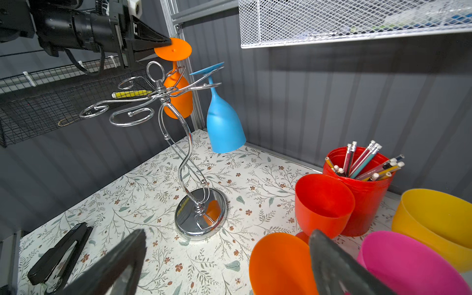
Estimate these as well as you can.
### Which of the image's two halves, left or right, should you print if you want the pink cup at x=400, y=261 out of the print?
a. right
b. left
b

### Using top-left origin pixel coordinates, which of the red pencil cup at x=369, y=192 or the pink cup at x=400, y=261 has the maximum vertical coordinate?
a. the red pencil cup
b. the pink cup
b

